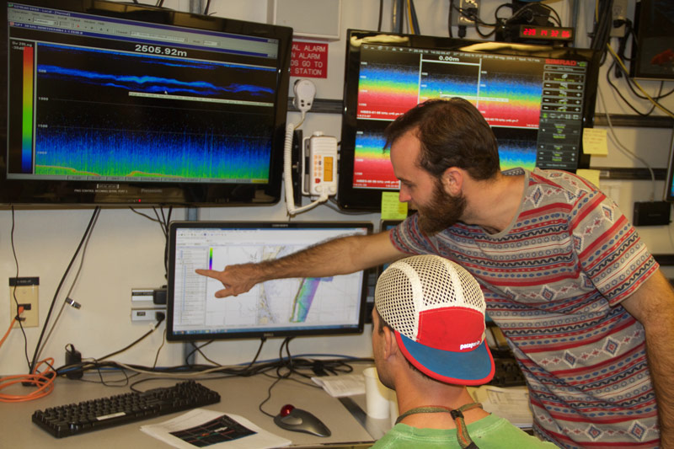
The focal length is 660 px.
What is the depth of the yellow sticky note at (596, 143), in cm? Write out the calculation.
Edge pixels: (595, 128), (595, 156)
Physical size parallel to the image plane ≈ 10.5 cm
Size in pixels = 156 - 128 = 28 px
Depth = focal length × physical size / size in pixels = 660 × 10.5 / 28 = 247.5 cm
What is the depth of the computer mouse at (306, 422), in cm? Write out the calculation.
Edge pixels: (278, 413), (330, 436)
Physical size parallel to the image plane ≈ 16.0 cm
Size in pixels = √((330 - 278)² + (436 - 413)²) = 57 px
Depth = focal length × physical size / size in pixels = 660 × 16.0 / 57 = 185.3 cm
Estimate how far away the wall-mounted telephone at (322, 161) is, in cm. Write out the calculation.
Edge pixels: (315, 132), (313, 199)
Physical size parallel to the image plane ≈ 22.8 cm
Size in pixels = √((315 - 313)² + (199 - 132)²) = 67 px
Depth = focal length × physical size / size in pixels = 660 × 22.8 / 67 = 224.6 cm
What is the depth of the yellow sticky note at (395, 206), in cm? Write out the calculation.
Edge pixels: (394, 191), (394, 220)
Physical size parallel to the image plane ≈ 10.3 cm
Size in pixels = 220 - 191 = 29 px
Depth = focal length × physical size / size in pixels = 660 × 10.3 / 29 = 234.4 cm
